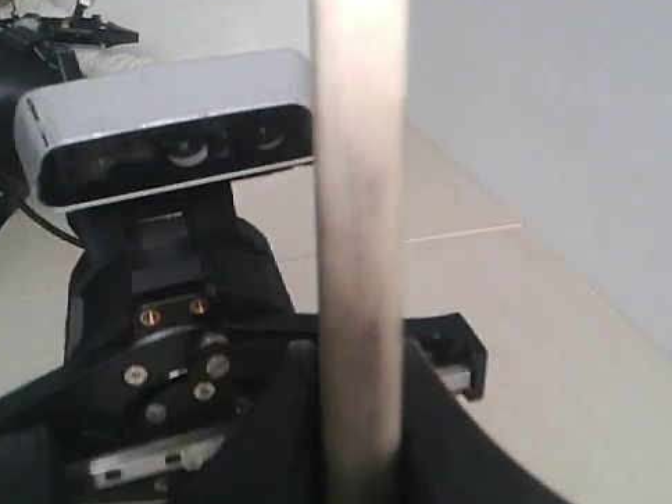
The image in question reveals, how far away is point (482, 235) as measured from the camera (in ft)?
2.832

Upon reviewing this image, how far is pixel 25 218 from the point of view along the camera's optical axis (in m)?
1.059

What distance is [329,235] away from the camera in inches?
3.16

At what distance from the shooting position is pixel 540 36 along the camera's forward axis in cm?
74.0

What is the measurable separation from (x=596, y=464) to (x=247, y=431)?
0.478 m

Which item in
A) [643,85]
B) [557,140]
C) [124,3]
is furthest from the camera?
[124,3]

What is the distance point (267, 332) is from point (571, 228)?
0.633 m

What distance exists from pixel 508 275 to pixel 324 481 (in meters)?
0.700

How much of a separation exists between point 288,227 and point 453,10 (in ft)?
1.330

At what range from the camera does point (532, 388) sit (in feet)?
1.927

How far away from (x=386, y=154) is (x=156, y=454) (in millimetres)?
134

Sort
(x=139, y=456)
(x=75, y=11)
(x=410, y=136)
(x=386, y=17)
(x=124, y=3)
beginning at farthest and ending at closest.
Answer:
1. (x=124, y=3)
2. (x=75, y=11)
3. (x=410, y=136)
4. (x=139, y=456)
5. (x=386, y=17)

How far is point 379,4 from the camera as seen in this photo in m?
0.071

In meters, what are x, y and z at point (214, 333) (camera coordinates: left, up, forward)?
(0.031, -0.021, 0.177)

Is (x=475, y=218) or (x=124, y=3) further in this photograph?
(x=124, y=3)

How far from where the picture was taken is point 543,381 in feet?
1.948

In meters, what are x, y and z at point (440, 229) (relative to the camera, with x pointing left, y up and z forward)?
(-0.136, 0.029, 0.888)

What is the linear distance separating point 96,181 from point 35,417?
0.060 meters

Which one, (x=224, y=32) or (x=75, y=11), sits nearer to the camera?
(x=75, y=11)

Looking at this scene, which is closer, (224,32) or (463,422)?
(463,422)

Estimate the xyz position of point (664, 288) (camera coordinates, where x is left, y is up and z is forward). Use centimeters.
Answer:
(-28.4, -3.1, 59.8)

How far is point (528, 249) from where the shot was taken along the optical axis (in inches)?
32.36

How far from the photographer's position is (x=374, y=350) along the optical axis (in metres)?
0.085
